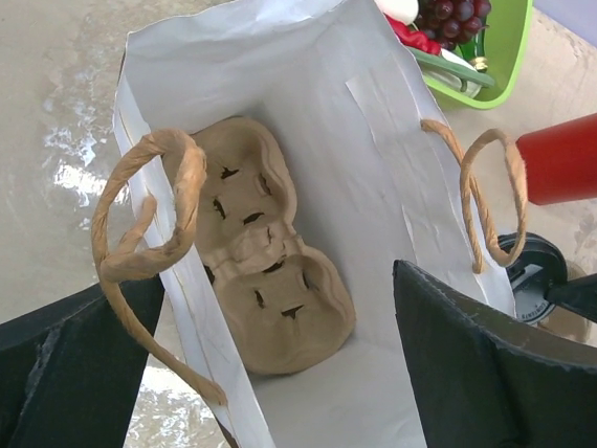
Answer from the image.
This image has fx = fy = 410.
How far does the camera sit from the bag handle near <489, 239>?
0.189 m

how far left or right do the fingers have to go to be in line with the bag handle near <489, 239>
right 0.096 m

